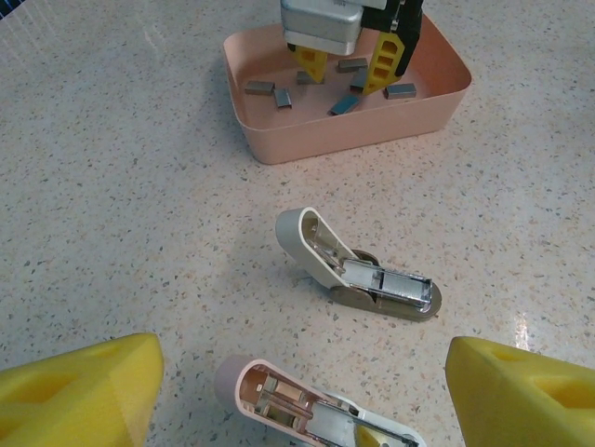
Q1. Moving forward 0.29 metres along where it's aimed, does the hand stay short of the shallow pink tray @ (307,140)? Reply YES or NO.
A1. NO

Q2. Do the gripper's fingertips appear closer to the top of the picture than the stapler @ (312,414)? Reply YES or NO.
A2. YES.

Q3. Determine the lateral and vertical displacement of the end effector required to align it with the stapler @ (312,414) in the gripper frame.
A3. 0.5 centimetres right, 9.0 centimetres down.

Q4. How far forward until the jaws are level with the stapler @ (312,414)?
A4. 4.6 centimetres forward.

